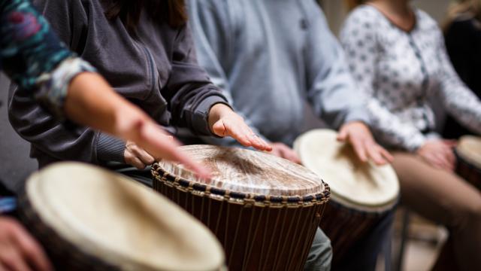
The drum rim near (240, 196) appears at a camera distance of 1.4 m.
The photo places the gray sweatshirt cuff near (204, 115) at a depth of 1.6 m.
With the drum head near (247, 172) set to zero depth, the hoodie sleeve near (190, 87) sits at 0.3 m.
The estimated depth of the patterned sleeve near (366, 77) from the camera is 2.3 m.
